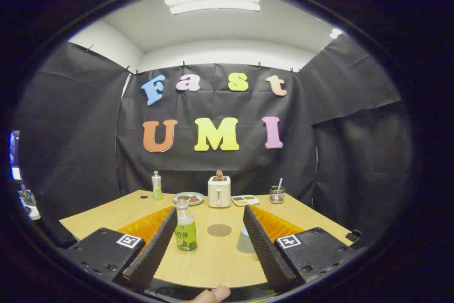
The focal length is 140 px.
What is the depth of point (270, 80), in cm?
104.9
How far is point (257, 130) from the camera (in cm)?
103.3
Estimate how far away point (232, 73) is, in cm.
107.9
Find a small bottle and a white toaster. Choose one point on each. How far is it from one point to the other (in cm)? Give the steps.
Small bottle: at (185, 229), depth ~ 29.0 cm
White toaster: at (219, 187), depth ~ 69.1 cm
Gap across the image ~ 10.5 cm
Depth gap = 69.1 - 29.0 = 40.1 cm
Total distance = sqrt(gap across the image**2 + depth gap**2) = sqrt(10.5**2 + 40.1**2) = 41.5 cm
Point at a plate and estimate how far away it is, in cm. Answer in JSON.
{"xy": [198, 195], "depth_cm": 88.3}
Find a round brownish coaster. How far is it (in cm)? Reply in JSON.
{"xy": [219, 229], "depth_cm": 44.9}
